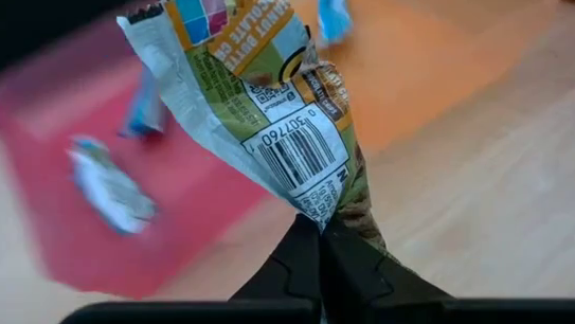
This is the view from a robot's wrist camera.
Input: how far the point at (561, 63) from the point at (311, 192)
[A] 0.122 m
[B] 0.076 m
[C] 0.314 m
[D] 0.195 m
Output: [C] 0.314 m
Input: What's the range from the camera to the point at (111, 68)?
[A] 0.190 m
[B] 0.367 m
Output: [B] 0.367 m
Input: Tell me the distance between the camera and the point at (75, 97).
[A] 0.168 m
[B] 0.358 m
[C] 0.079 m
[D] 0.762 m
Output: [B] 0.358 m
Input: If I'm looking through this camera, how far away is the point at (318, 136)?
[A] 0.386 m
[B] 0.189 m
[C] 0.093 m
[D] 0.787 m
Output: [C] 0.093 m
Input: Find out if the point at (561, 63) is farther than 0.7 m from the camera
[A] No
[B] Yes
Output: [A] No
